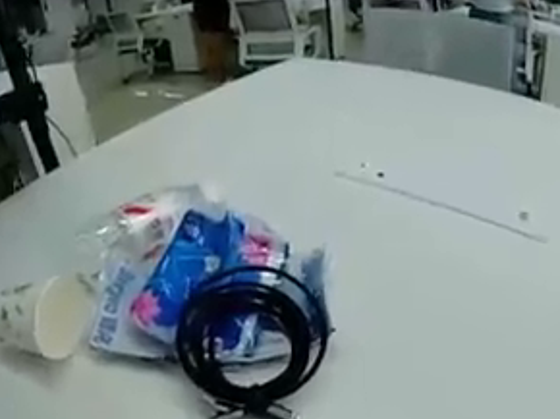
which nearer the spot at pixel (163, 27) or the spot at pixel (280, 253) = spot at pixel (280, 253)
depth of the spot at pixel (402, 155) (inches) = 22.9
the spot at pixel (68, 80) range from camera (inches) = 73.3
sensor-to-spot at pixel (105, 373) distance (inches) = 11.5
